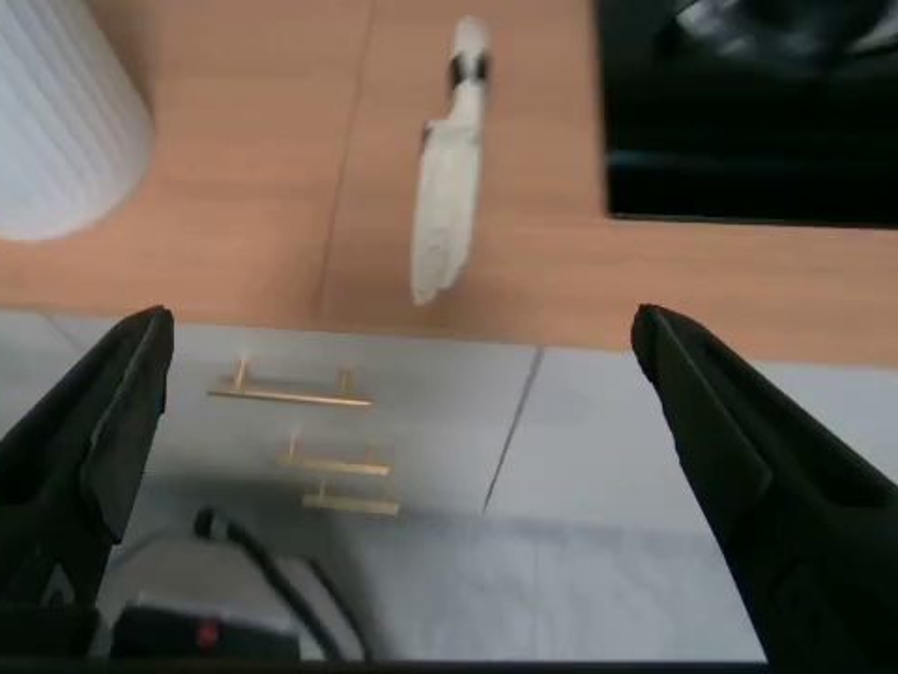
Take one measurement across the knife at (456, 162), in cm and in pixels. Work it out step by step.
Physical size ~ 4.3 cm
Endpoints: (419, 158), (479, 165)
Size in pixels = sqrt((479 - 419)**2 + (165 - 158)**2) = 60 px
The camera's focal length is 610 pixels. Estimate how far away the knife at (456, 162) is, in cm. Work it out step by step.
Depth = focal length * physical size / size in pixels = 610 * 4.3 / 60 = 43.7 cm
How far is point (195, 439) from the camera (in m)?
0.83
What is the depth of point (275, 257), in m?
0.43
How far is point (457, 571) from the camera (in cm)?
107.5
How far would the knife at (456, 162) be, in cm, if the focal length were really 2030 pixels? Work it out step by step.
Depth = focal length * physical size / size in pixels = 2030 * 4.3 / 60 = 145.5 cm
